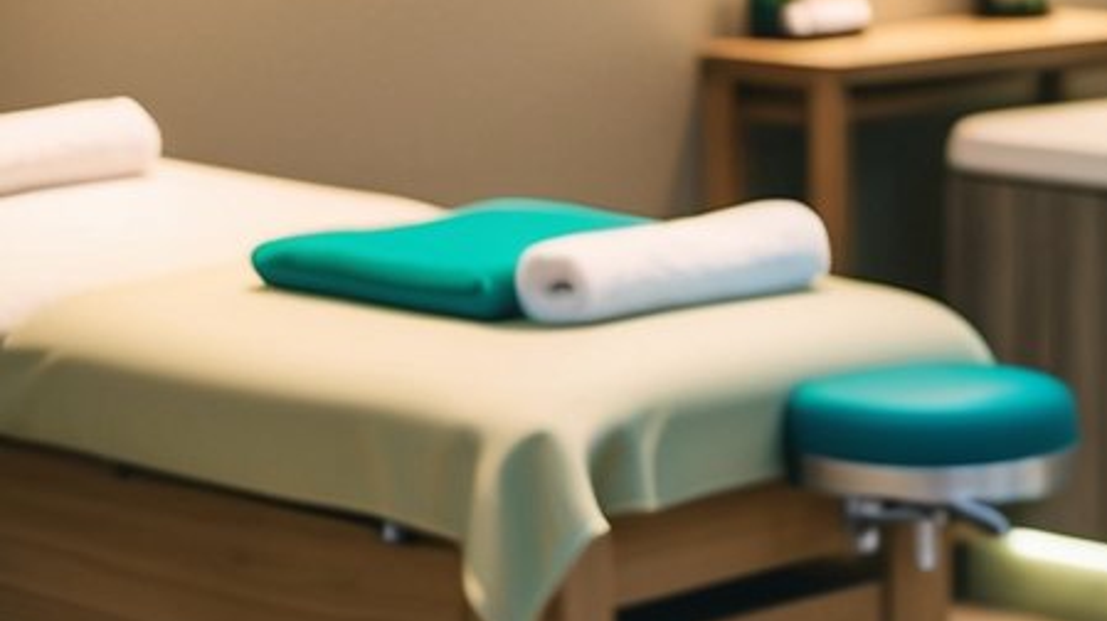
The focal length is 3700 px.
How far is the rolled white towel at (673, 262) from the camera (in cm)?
340.8
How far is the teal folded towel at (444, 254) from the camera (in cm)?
342.0
